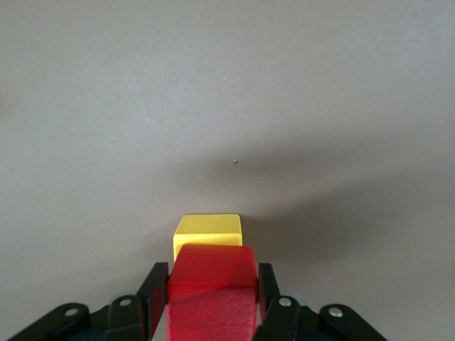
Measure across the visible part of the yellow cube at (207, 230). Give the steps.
Physical size ≈ 5.4 cm
Opposite edges: (173, 239), (240, 223)
Apparent size = sqrt((240 - 173)^2 + (239 - 223)^2) = 69 px
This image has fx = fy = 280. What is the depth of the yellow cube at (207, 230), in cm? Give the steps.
Depth = focal length * physical size / apparent size = 280 * 5.4 / 69 = 21.9 cm
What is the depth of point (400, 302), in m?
0.261
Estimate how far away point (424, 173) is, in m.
0.241
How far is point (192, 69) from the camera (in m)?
0.222
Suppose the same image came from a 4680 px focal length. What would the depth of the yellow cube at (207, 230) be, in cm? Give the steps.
Depth = focal length * physical size / apparent size = 4680 * 5.4 / 69 = 366.3 cm
